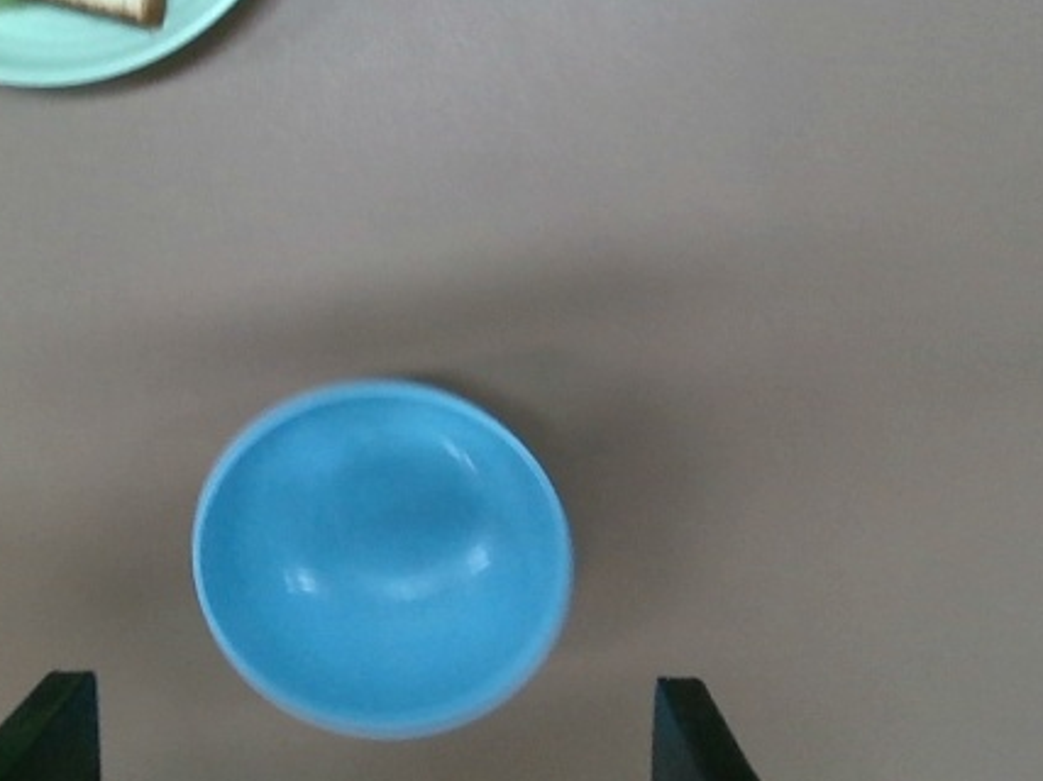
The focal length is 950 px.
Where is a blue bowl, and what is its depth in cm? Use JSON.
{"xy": [387, 555], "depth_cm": 38.1}
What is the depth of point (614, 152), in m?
0.358
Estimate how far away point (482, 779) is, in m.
0.418
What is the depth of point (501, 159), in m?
0.359
